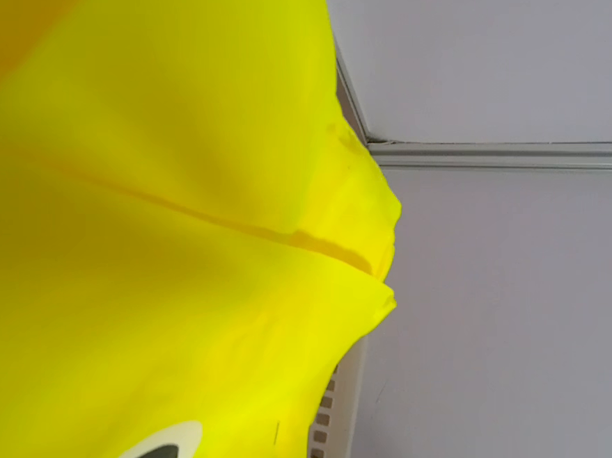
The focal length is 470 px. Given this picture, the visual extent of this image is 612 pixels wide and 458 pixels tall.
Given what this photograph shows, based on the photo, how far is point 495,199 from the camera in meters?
0.723

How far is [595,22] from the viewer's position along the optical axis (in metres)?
0.490

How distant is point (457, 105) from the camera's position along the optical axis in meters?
0.658

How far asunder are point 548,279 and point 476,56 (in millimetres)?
304

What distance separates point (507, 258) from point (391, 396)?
9.59 inches

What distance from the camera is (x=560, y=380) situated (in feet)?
2.120

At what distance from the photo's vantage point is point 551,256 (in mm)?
687

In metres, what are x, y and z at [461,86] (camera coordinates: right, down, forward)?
(0.184, -0.161, 0.618)

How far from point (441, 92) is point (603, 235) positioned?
0.281m

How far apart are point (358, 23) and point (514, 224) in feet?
1.158

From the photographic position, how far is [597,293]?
66.4 cm

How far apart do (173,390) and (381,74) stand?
561mm

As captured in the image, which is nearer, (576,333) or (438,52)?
(438,52)

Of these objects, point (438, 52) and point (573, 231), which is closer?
point (438, 52)

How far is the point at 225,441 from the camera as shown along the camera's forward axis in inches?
5.85

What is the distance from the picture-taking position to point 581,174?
705 mm

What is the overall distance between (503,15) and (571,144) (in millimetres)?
279

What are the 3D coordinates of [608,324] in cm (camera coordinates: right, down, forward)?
(37.8, 11.6, 65.2)

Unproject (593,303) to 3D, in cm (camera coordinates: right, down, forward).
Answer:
(36.5, 9.3, 66.2)

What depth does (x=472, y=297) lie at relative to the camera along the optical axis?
2.279 ft
